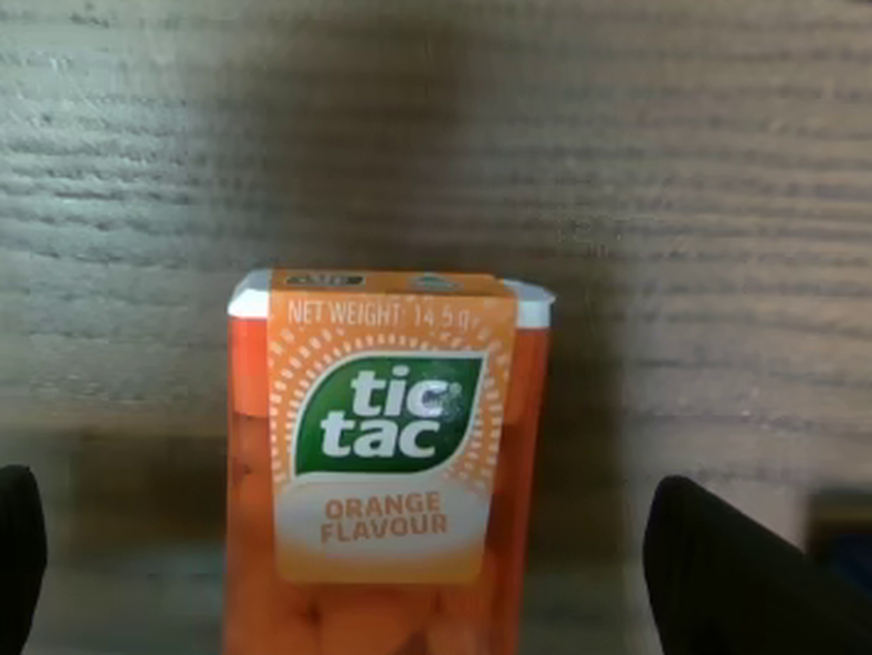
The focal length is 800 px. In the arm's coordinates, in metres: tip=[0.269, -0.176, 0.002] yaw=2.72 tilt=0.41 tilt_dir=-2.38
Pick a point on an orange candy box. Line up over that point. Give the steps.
Orange candy box: at (394, 502)
Going straight down, the gripper lands at: (330, 526)
Gap right in the picture ~ 0.006 m
Gap up in the picture ~ 0.007 m
Picture right, in the arm's axes = (cos(yaw), sin(yaw)) = (cos(2.72), sin(2.72)) = (-0.912, 0.409)
Picture up, in the arm's axes = (-sin(yaw), cos(yaw)) = (-0.409, -0.912)
Move = gap right * picture right + gap up * picture up = 0.006 * (-0.912, 0.409) + 0.007 * (-0.409, -0.912) = (-0.008, -0.004) m
Target = tip + move = (0.269, -0.176) + (-0.008, -0.004) = (0.261, -0.180) m
Length of the move = sqrt((-0.008)**2 + (-0.004)**2) = 0.009 m
Lined up before the move (within 0.02 m)? 0.009 < 0.02, so yes
